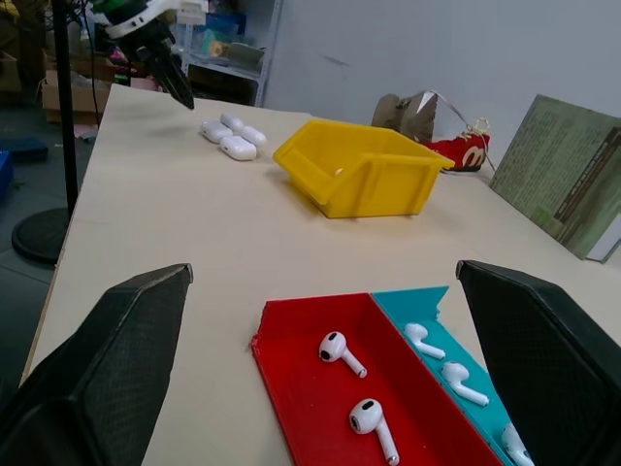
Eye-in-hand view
Tell which is farther away: the surface at [230, 404] or the surface at [482, 149]. Return JSON.
Answer: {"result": "surface at [482, 149]"}
How far away from the viewer does the surface at [327, 330] sit in mm? Roughly is fine. Return JSON.
Answer: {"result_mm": 255}
What is the distance between the camera and the surface at [487, 192] in mm? Roughly is fine. Return JSON.
Answer: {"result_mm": 680}
